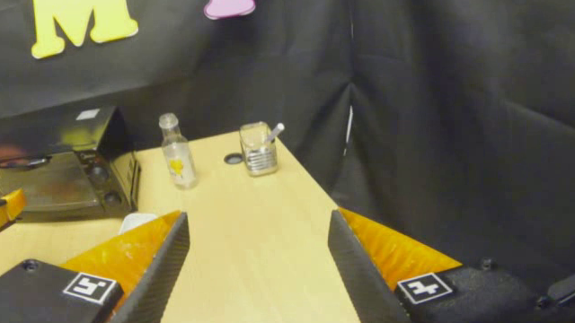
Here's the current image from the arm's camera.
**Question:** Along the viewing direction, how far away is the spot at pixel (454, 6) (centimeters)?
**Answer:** It's roughly 49.8cm from the lens.

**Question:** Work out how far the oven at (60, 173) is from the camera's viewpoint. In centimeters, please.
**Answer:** Its depth is about 42.1cm.

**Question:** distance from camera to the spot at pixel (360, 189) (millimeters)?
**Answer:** It's roughly 1166mm from the lens.

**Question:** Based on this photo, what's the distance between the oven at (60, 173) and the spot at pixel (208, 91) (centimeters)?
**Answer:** Roughly 56.2cm in a straight line.

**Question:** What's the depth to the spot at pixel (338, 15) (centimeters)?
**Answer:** Roughly 87.8cm from the viewpoint.

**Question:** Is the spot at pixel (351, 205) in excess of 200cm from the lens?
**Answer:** no

